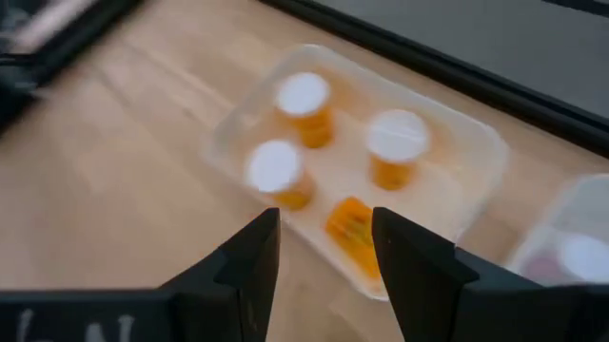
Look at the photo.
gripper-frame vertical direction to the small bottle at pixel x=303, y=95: up
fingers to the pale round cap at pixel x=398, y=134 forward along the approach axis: 12.5 cm
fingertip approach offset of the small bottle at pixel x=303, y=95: 17.8 cm
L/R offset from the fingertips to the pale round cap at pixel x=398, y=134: 5.8 cm to the right
